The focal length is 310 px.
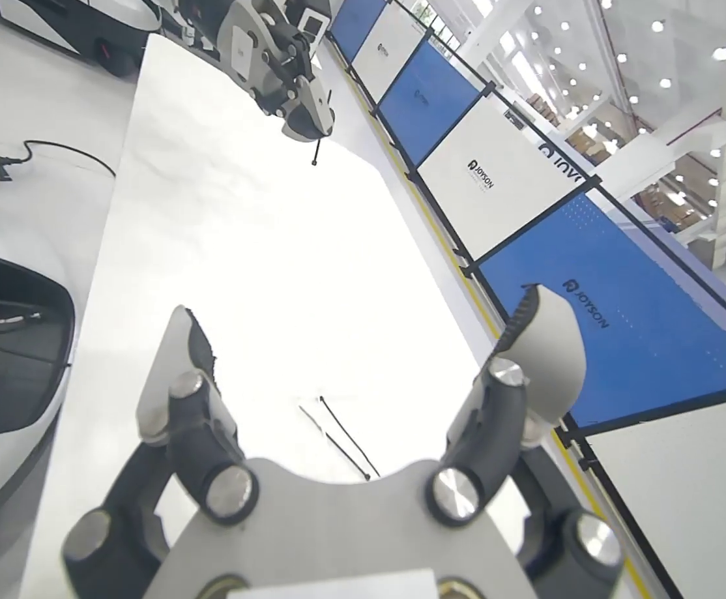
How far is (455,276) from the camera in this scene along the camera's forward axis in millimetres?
2559

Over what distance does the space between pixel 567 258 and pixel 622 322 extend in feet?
1.787

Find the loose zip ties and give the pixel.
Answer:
[347,434]

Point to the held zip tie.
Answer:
(315, 163)

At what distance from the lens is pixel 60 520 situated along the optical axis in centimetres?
15.6

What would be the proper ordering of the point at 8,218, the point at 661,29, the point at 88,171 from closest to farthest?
the point at 8,218
the point at 88,171
the point at 661,29

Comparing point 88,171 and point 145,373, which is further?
point 88,171

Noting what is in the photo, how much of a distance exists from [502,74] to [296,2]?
625.4 cm

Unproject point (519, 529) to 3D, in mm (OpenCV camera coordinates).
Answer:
(204, 298, 397)

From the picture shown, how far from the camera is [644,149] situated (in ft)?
14.545

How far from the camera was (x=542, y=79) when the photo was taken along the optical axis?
16.683 feet

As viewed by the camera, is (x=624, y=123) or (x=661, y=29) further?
(x=624, y=123)

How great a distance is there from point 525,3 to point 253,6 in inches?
244.62

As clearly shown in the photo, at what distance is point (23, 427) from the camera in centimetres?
60.8

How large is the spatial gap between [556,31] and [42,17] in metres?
6.391

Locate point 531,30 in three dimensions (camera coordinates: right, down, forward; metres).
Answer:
(2.619, -4.196, 4.561)

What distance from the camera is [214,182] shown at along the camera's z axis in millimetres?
390

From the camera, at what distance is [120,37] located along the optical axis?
1.259m

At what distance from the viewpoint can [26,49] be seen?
44.22 inches
